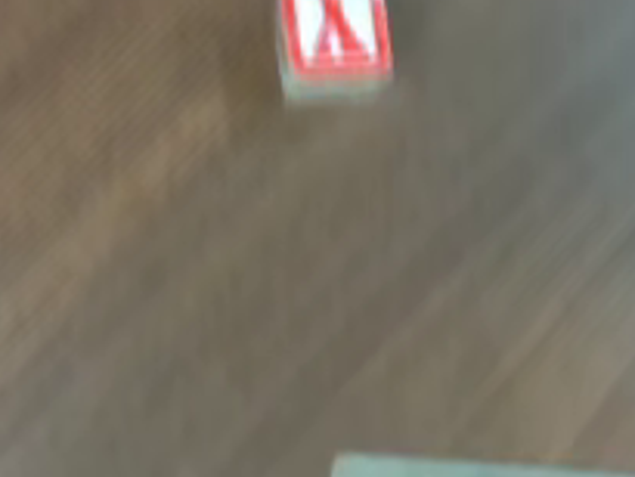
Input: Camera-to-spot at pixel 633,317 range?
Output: 13.4 inches
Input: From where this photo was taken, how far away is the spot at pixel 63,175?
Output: 12.9 inches
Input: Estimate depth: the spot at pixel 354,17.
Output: 12.2 inches
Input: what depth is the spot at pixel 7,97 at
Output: 12.9 inches
